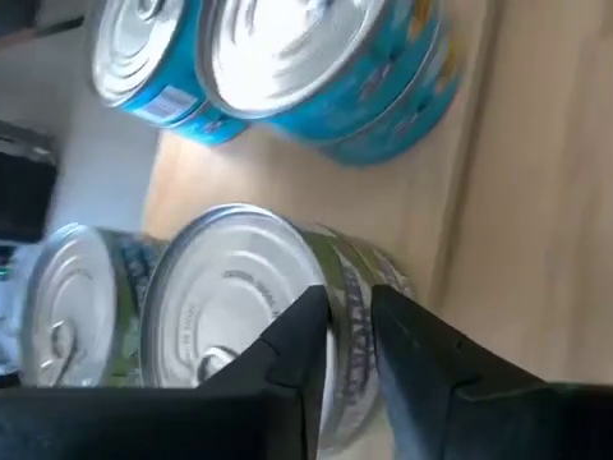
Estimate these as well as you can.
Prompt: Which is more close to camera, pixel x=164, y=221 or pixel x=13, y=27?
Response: The nearer one is pixel x=164, y=221.

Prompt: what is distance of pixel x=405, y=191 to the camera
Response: About 0.167 m from the camera.

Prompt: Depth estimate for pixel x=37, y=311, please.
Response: 0.201 m.

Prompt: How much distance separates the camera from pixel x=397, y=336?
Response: I'd estimate 0.080 m.

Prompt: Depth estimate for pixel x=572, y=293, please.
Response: The camera is 0.165 m from pixel x=572, y=293.

